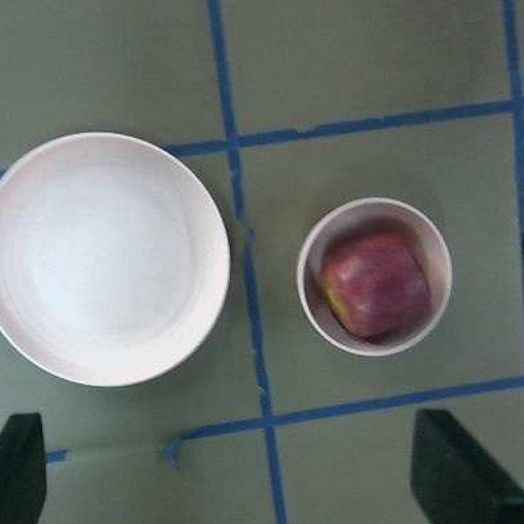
Distance, please: fingertips to the apple @ column 377, row 284. [mm]
=> 322 mm
Give the lateral move that would center the gripper on the bowl @ column 317, row 307. [mm]
=> right by 87 mm
The plate @ column 100, row 259 closer than 600 mm to the fingertips?
=> yes
